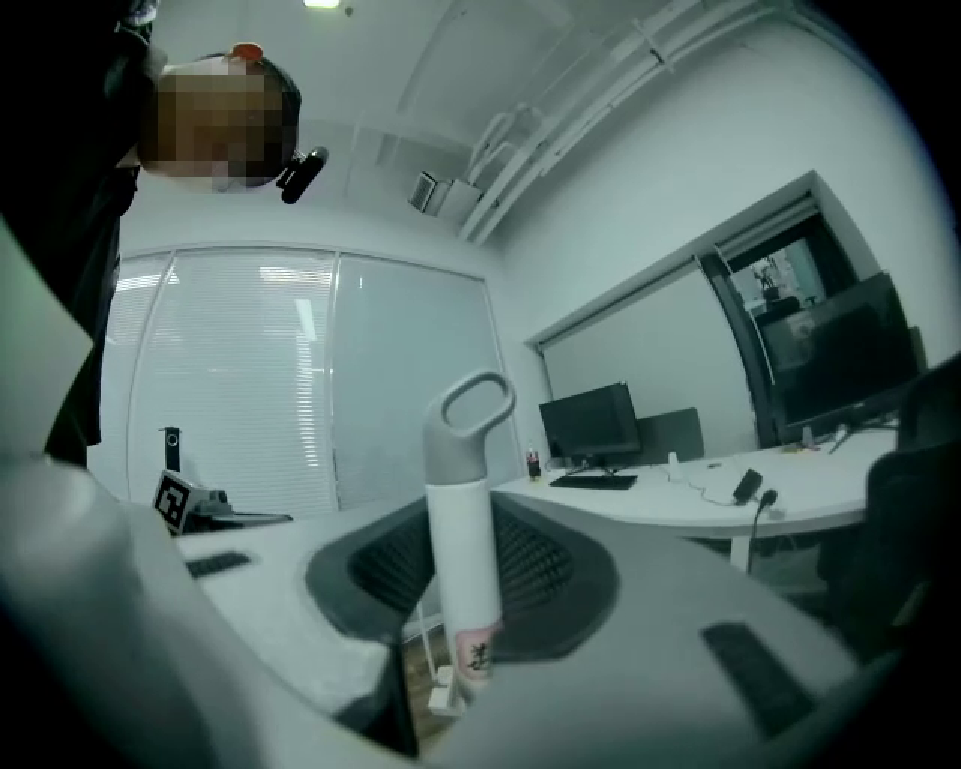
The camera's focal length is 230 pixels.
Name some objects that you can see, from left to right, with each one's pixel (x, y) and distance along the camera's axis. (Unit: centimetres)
1. black keyboard: [571, 481]; 105.4 cm
2. black computer monitor: [595, 425]; 114.2 cm

